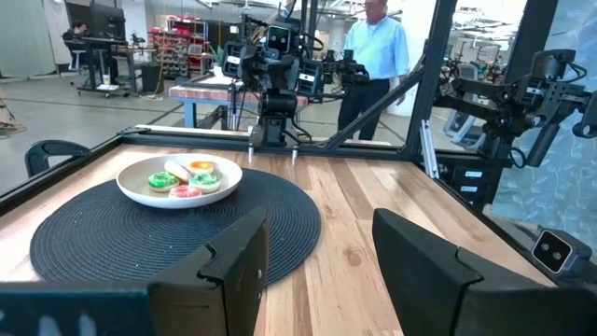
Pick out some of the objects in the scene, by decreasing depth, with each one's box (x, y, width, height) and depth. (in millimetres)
red shelf: [148, 16, 61, 53], 4414 mm
black desk: [77, 37, 50, 61], 4333 mm
computer monitor: [90, 3, 36, 37], 4313 mm
orange frosted donut: [186, 161, 29, 14], 560 mm
black chair: [25, 140, 65, 38], 546 mm
green frosted donut: [189, 174, 30, 12], 518 mm
green frosted donut: [148, 172, 31, 17], 505 mm
white plate: [117, 154, 126, 55], 495 mm
pink frosted donut: [169, 185, 32, 14], 471 mm
black round placemat: [30, 169, 291, 115], 384 mm

